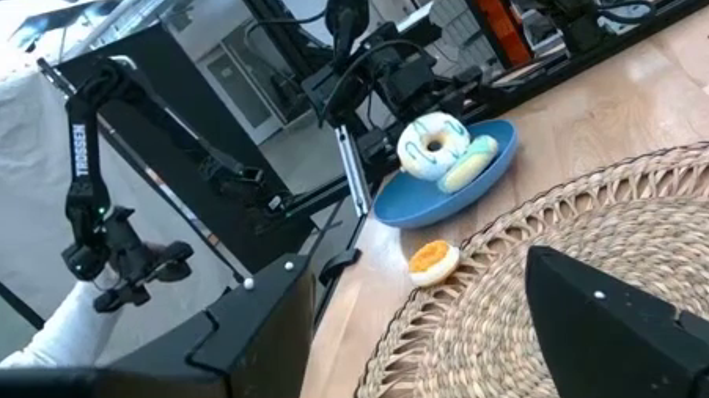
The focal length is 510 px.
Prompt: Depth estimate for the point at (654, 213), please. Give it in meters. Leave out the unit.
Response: 0.350

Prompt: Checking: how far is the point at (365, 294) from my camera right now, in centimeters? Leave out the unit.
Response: 52.8

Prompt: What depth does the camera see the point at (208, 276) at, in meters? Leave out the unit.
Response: 2.692

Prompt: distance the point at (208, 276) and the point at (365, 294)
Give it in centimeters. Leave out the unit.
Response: 231.7

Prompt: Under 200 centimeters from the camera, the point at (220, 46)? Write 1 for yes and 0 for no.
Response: 0

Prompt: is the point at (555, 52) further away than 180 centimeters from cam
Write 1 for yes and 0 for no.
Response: 0

